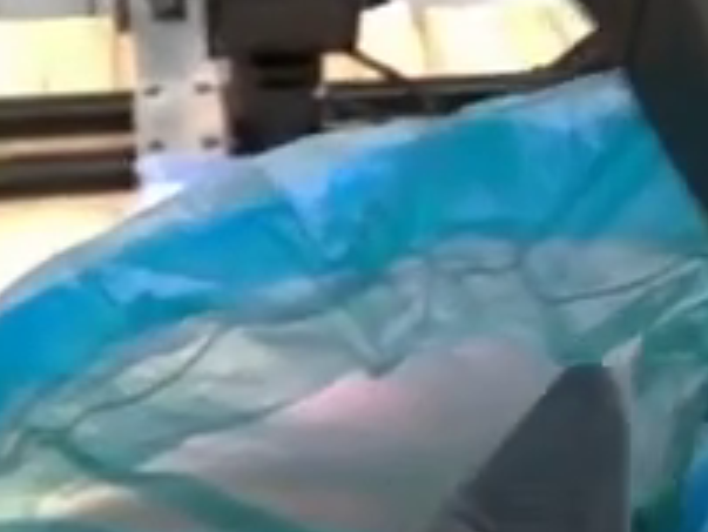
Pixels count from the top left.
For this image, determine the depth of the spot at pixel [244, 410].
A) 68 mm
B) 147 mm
B) 147 mm
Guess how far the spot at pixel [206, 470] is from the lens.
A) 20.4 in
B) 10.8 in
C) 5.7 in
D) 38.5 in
C) 5.7 in
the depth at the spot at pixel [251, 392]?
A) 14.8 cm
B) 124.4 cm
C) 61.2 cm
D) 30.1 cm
A) 14.8 cm
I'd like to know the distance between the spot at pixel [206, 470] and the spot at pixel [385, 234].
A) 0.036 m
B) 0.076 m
A) 0.036 m
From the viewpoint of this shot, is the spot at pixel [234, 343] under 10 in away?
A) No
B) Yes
B) Yes
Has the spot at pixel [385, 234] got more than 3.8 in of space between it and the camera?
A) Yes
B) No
A) Yes
